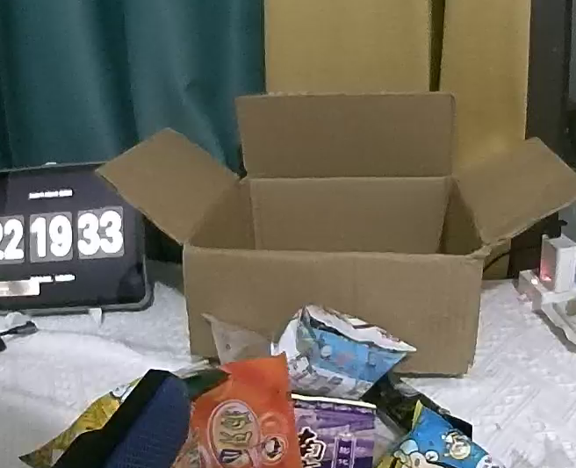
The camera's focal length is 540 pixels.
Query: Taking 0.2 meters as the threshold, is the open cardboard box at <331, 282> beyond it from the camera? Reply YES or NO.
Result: YES
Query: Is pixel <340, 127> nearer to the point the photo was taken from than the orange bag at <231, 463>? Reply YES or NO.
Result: NO
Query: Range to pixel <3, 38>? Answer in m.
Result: Roughly 0.648 meters.
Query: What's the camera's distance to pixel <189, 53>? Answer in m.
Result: Approximately 0.628 meters.
